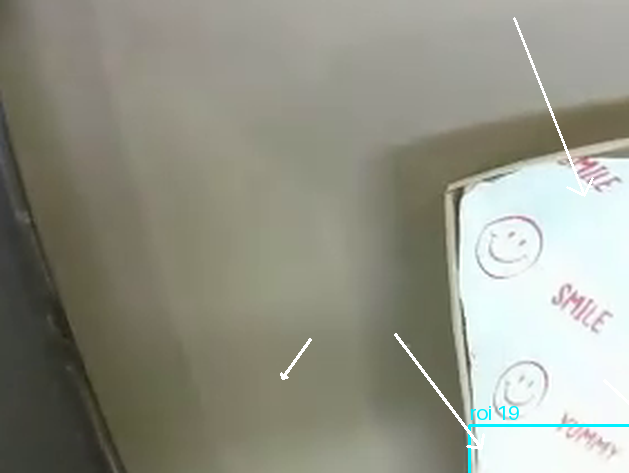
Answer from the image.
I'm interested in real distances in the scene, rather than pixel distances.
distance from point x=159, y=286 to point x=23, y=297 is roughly 3.6 cm
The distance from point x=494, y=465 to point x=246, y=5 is 14.4 cm.
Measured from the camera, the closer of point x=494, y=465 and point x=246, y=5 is point x=246, y=5.
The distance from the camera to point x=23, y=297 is 20.1 cm.
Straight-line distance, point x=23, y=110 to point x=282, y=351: 9.1 cm.
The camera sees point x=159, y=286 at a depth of 20.5 cm.
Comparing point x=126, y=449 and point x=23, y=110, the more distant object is point x=126, y=449.
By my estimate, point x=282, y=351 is 21.2 cm from the camera.
